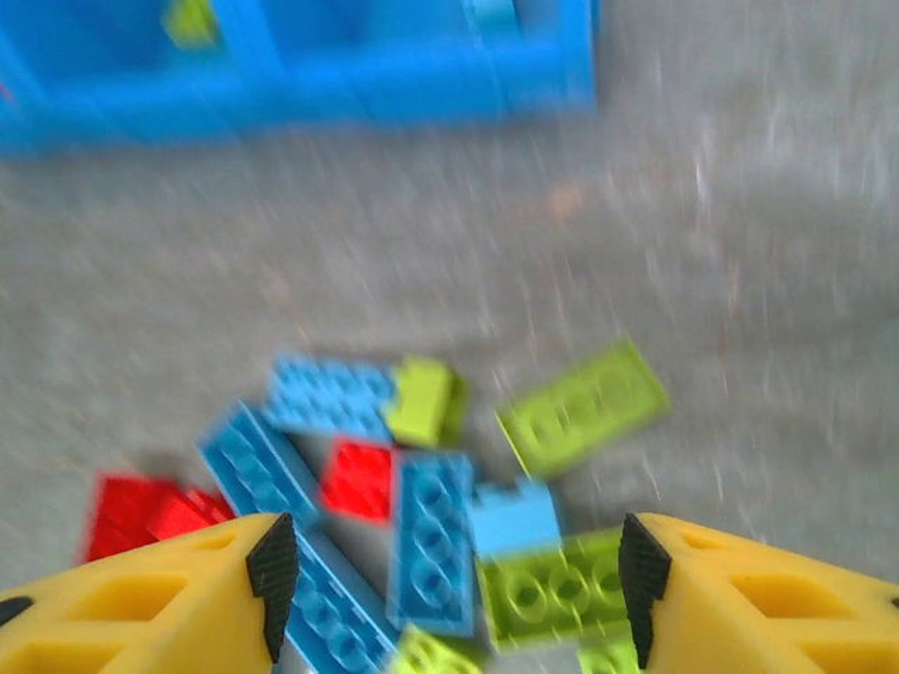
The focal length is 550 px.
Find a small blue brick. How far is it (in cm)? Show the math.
Position in the image: (429, 583)
Edge pixels: (431, 454), (431, 631)
Apparent size = 631 - 454 = 177 px
Real size ≈ 6.6 cm
Depth = focal length · real size / apparent size = 550 · 6.6 / 177 = 20.5 cm
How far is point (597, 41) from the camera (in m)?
0.284
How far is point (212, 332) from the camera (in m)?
0.303
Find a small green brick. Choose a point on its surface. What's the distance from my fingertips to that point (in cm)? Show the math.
Where the fingertips would meet: at (457, 538), depth ≈ 9.3 cm
Small green brick: at (423, 653), depth ≈ 20.9 cm
Forward = object depth - fingertip depth = 20.9 - 9.3 = 11.6 cm
Right of the fingertips ≈ -1.3 cm
Down from the fingertips ≈ 8.8 cm
Straight-line distance = √(forward² + right² + down²) = √(11.6² + (-1.3)² + 8.8²) = 14.6 cm
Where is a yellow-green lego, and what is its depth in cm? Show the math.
Position in the image: (613, 393)
Edge pixels: (514, 449), (651, 372)
Apparent size = √((651 - 514)² + (449 - 372)²) = 157 px
Real size ≈ 6.5 cm
Depth = focal length · real size / apparent size = 550 · 6.5 / 157 = 22.8 cm
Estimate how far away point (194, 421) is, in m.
0.290
